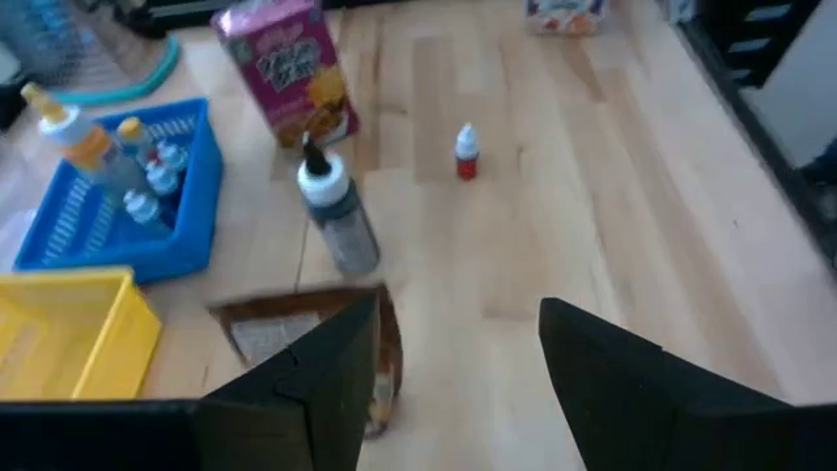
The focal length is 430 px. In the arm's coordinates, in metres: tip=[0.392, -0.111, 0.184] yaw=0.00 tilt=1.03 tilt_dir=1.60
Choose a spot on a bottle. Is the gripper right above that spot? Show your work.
Bottle: pixel (327, 185)
Going straight down, the gripper lands at: (458, 457)
Error right in the picture ≈ -0.067 m
Error up in the picture ≈ 0.119 m
Picture right, in the arm's axes = (cos(yaw), sin(yaw)) = (cos(0.00), sin(0.00)) = (1.000, 0.000)
Picture up, in the arm's axes = (-sin(yaw), cos(yaw)) = (0.000, 1.000)
Move = error right · picture right + error up · picture up = -0.067 · (1.000, 0.000) + 0.119 · (0.000, 1.000) = (-0.067, 0.119) m
Target = tip + move = (0.392, -0.111) + (-0.067, 0.119) = (0.325, 0.008) m
Length of the move = √((-0.067)² + 0.119²) = 0.137 m
Lined up (within 0.02 m)? 0.137 ≥ 0.02, so no
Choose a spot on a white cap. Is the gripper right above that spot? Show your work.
White cap: pixel (466, 149)
Going straight down, the gripper lands at: (458, 457)
Error right in the picture ≈ 0.017 m
Error up in the picture ≈ 0.204 m
Picture right, in the arm's axes = (cos(yaw), sin(yaw)) = (cos(0.00), sin(0.00)) = (1.000, 0.000)
Picture up, in the arm's axes = (-sin(yaw), cos(yaw)) = (0.000, 1.000)
Move = error right · picture right + error up · picture up = 0.017 · (1.000, 0.000) + 0.204 · (0.000, 1.000) = (0.017, 0.204) m
Target = tip + move = (0.392, -0.111) + (0.017, 0.204) = (0.409, 0.093) m
Length of the move = √(0.017² + 0.204²) = 0.205 m
Lined up (within 0.02 m)? 0.205 ≥ 0.02, so no
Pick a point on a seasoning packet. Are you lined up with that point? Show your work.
Seasoning packet: pixel (275, 38)
Going straight down, the gripper lands at: (458, 457)
Error right in the picture ≈ -0.117 m
Error up in the picture ≈ 0.244 m
Picture right, in the arm's axes = (cos(yaw), sin(yaw)) = (cos(0.00), sin(0.00)) = (1.000, 0.000)
Picture up, in the arm's axes = (-sin(yaw), cos(yaw)) = (0.000, 1.000)
Move = error right · picture right + error up · picture up = -0.117 · (1.000, 0.000) + 0.244 · (0.000, 1.000) = (-0.117, 0.244) m
Target = tip + move = (0.392, -0.111) + (-0.117, 0.244) = (0.275, 0.133) m
Length of the move = √((-0.117)² + 0.244²) = 0.271 m
Lined up (within 0.02 m)? 0.271 ≥ 0.02, so no
